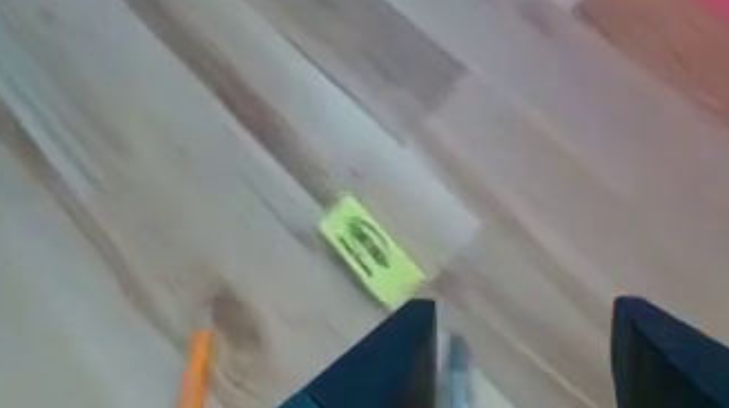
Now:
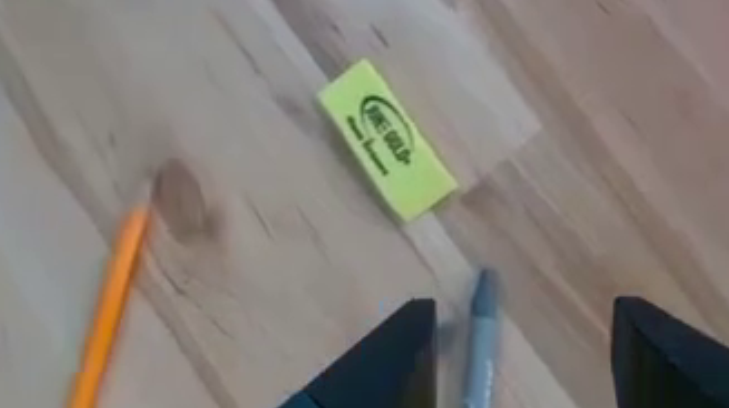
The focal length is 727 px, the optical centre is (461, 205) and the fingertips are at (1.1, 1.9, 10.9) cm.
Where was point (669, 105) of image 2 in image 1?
[568, 193]
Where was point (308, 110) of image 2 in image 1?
[314, 237]
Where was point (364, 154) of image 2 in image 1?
[355, 263]
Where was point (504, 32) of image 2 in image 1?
[443, 159]
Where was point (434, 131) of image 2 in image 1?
[403, 238]
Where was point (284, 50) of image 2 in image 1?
[292, 196]
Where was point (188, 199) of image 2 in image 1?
[237, 317]
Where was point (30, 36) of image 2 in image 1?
[116, 216]
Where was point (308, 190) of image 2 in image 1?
[320, 296]
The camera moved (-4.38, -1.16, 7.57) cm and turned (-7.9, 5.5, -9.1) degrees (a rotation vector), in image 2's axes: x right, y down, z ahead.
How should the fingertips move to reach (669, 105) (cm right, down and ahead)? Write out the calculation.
Match in image 1: (568, 193)
Lens distortion: small
With the camera's turn undone = (568, 193) rotated by (7.9, -5.5, 9.1) degrees = (507, 104)
Parallax in x = 507 - 669 = -162 px
Pixels from centre = 507 - 461 = 46 px
Depth = (focal length * move right - pixels from centre * move ahead) / parallax = (727 * (-4.38) - 46 * 7.57) / (-162) = (-3184.26 - 348.22) / (-162) = -3532.48 / (-162) = 21.8 cm
Right of the camera = (x - centre x) * depth / focal length = (669 - 461) * 21.8 / 727 = 6.2 cm
Down from the camera = (y - centre y) * depth / focal length = (105 - 205) * 21.8 / 727 = -3.0 cm
Offset = (right, down, depth) - fingertips = (6.2, -3.0, 21.8) - (1.1, 1.9, 10.9) = (5.1, -4.9, 10.9) cm
If I closed now, would that point be between the fingertips? no
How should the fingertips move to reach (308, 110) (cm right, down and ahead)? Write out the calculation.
Match in image 1: (314, 237)
Lens distortion: small
With the camera's turn undone = (314, 237) rotated by (7.9, -5.5, 9.1) degrees = (244, 106)
Parallax in x = 244 - 308 = -64 px
Pixels from centre = 244 - 461 = -217 px
Depth = (focal length * move right - pixels from centre * move ahead) / parallax = (727 * (-4.38) - (-217) * 7.57) / (-64) = (-3184.26 - (-1642.69)) / (-64) = -1541.57 / (-64) = 24.1 cm
Right of the camera = (x - centre x) * depth / focal length = (308 - 461) * 24.1 / 727 = -5.1 cm
Down from the camera = (y - centre y) * depth / focal length = (110 - 205) * 24.1 / 727 = -3.1 cm
Offset = (right, down, depth) - fingertips = (-5.1, -3.1, 24.1) - (1.1, 1.9, 10.9) = (-6.2, -5.0, 13.2) cm
If I closed now, would that point be between the fingertips? no
